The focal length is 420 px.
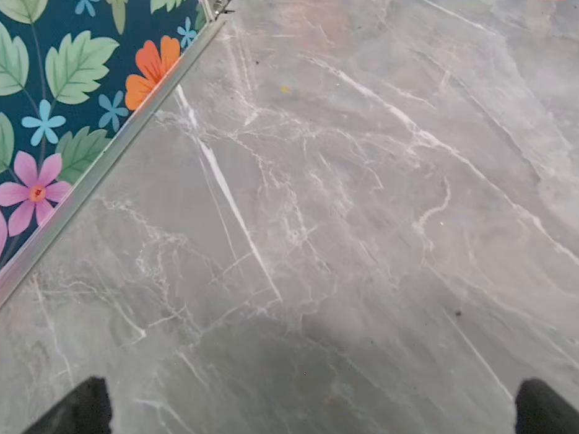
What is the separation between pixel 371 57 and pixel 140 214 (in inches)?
8.03

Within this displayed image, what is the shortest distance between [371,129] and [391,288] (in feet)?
0.36

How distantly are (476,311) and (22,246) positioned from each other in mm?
318

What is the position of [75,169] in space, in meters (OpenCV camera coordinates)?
(-0.181, -0.040, 0.364)

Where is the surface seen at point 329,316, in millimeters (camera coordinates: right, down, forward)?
(19, 43, 203)

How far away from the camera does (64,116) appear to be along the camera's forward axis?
13.51 inches

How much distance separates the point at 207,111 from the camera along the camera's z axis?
312 mm

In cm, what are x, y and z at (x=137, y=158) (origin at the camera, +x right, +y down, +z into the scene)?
(-10.4, -4.0, 29.3)

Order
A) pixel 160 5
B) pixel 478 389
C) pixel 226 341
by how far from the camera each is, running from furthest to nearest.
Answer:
pixel 160 5 > pixel 226 341 > pixel 478 389

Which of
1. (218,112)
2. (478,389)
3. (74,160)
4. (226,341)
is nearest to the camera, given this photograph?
(478,389)

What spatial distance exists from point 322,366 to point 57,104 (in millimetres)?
287

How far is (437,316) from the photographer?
0.19 meters

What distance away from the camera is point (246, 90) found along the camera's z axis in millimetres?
320

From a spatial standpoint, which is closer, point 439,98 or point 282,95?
point 439,98

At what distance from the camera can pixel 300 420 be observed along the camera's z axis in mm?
180

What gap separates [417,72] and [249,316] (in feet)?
0.68

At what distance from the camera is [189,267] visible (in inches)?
9.19

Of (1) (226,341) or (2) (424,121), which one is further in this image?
(2) (424,121)

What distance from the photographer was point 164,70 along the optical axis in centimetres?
44.0

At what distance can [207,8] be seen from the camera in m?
0.48

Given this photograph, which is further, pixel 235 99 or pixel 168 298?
pixel 235 99

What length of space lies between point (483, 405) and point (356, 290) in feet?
0.23

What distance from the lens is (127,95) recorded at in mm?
400
